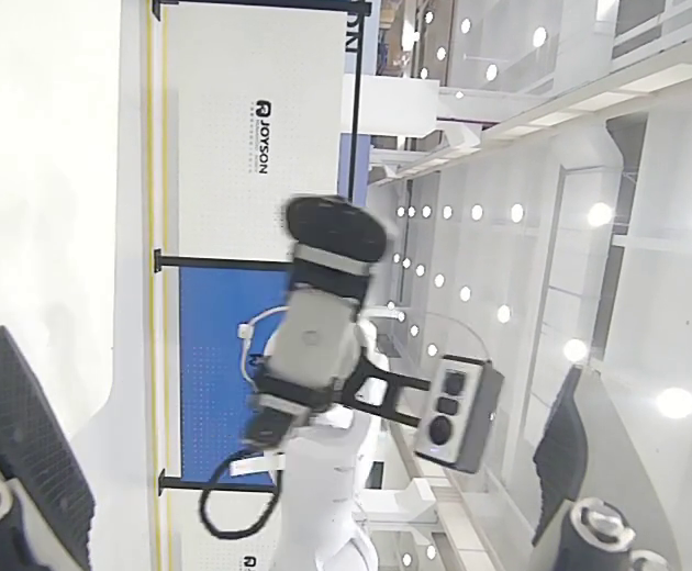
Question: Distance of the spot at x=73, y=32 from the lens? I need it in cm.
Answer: The camera is 48.8 cm from the spot at x=73, y=32.

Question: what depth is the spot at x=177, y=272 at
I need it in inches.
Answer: 125.3 in from the camera.

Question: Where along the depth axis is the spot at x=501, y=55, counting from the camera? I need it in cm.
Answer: Depth: 1114.6 cm.

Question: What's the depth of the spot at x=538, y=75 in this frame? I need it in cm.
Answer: About 1035.1 cm.

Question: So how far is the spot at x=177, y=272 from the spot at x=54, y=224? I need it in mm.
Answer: Looks like 2817 mm.

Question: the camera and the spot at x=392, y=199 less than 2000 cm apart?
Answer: yes

